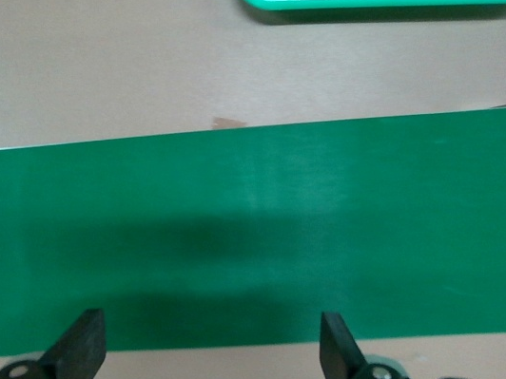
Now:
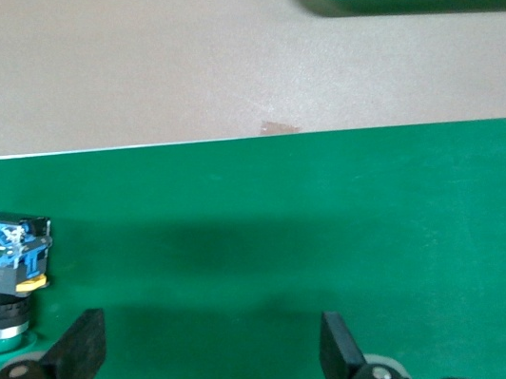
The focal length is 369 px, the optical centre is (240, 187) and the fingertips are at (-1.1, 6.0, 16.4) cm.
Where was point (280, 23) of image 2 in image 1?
[227, 30]
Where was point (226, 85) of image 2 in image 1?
[181, 85]
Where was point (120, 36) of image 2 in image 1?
[85, 41]
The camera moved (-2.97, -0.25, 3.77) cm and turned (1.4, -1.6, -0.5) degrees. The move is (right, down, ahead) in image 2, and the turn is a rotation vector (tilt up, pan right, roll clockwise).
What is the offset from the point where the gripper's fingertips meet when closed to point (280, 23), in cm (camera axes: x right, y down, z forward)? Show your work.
In image 1: (227, 30)
Lens distortion: small
Without the rotation = (227, 30) rotated by (-1.4, 1.6, 0.5) degrees = (239, 41)
Parallax in x = 239 - 280 = -41 px
Pixels from centre = 239 - 240 = -1 px
Depth = (focal length * move right - pixels from centre * move ahead) / parallax = (369 * (-2.97) - (-1) * 3.77) / (-41) = (-1095.93 - (-3.77)) / (-41) = -1092.16 / (-41) = 26.6 cm
Right of the camera = (x - centre x) * depth / focal length = (280 - 240) * 26.6 / 369 = 2.9 cm
Down from the camera = (y - centre y) * depth / focal length = (23 - 187) * 26.6 / 369 = -11.8 cm
Offset = (right, down, depth) - fingertips = (2.9, -11.8, 26.6) - (-1.1, 6.0, 16.4) = (4.0, -17.8, 10.2) cm
Would closing now pinch that exact spot? no
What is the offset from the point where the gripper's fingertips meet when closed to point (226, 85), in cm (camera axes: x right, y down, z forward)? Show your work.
In image 1: (181, 85)
Lens distortion: small
Without the rotation = (181, 85) rotated by (-1.4, 1.6, 0.5) degrees = (193, 95)
Parallax in x = 193 - 226 = -33 px
Pixels from centre = 193 - 240 = -47 px
Depth = (focal length * move right - pixels from centre * move ahead) / parallax = (369 * (-2.97) - (-47) * 3.77) / (-33) = (-1095.93 - (-177.19)) / (-33) = -918.74 / (-33) = 27.8 cm
Right of the camera = (x - centre x) * depth / focal length = (226 - 240) * 27.8 / 369 = -1.1 cm
Down from the camera = (y - centre y) * depth / focal length = (85 - 187) * 27.8 / 369 = -7.7 cm
Offset = (right, down, depth) - fingertips = (-1.1, -7.7, 27.8) - (-1.1, 6.0, 16.4) = (0.0, -13.7, 11.4) cm
Would closing now pinch that exact spot? no
